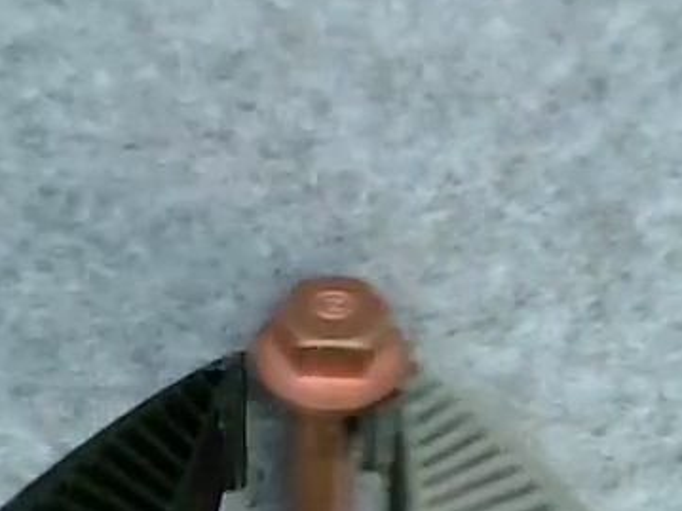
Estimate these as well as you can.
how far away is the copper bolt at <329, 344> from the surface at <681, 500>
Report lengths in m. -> 0.076 meters.
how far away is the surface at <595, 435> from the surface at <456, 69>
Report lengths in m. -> 0.066 meters.
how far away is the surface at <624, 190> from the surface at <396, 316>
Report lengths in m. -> 0.034 meters.
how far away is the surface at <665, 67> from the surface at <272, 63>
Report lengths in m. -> 0.047 meters.
